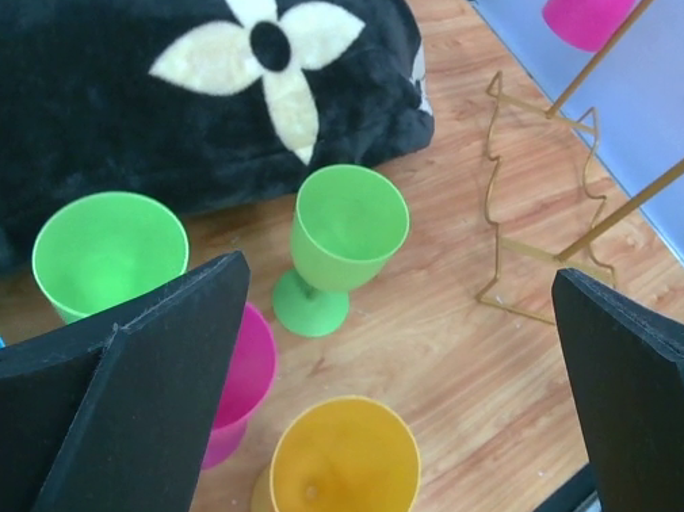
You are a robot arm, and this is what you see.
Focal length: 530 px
required lateral move for the flowered black pillow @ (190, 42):
left
forward reach from the jaw tips to the flowered black pillow:
23.3 centimetres
